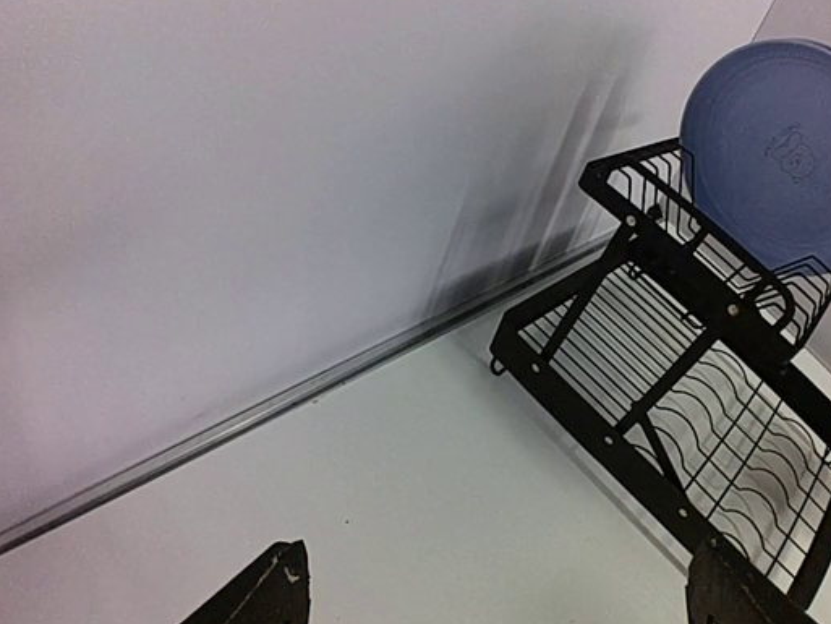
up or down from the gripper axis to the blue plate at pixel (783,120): up
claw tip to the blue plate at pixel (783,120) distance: 16.9in
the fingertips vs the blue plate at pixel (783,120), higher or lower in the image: lower
